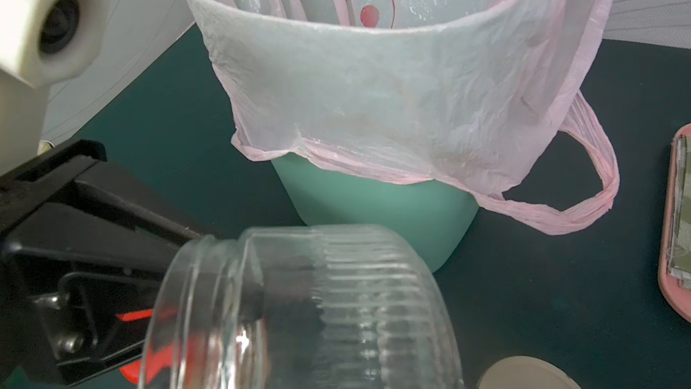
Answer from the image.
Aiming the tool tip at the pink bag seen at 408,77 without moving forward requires 0.04m to the right and 0.07m up.
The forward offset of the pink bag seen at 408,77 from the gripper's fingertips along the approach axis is 0.08m.
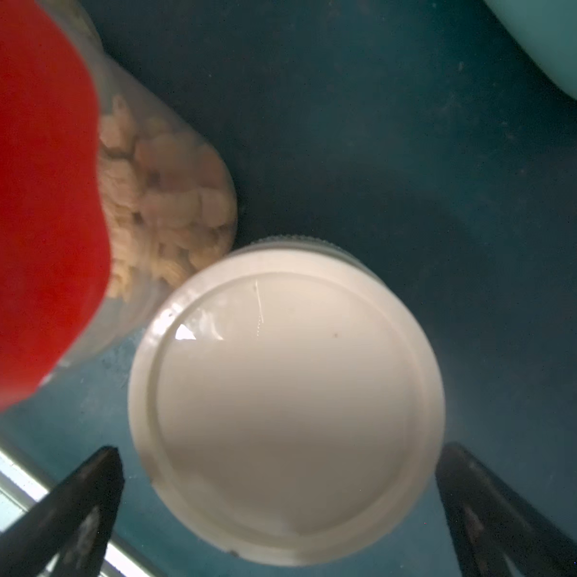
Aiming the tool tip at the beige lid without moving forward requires 0.00m to the right and 0.03m up.
